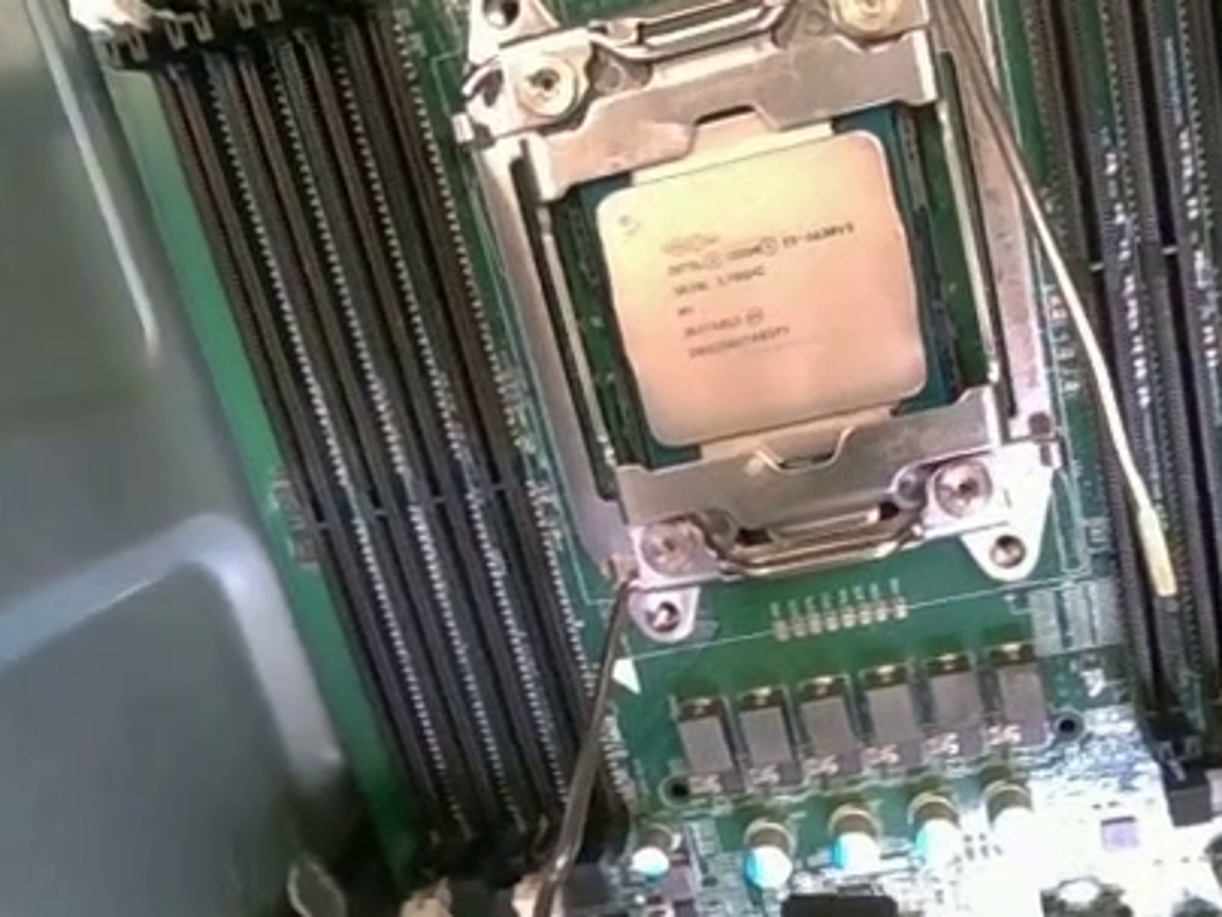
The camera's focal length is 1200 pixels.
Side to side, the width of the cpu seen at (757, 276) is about 0.043 m.
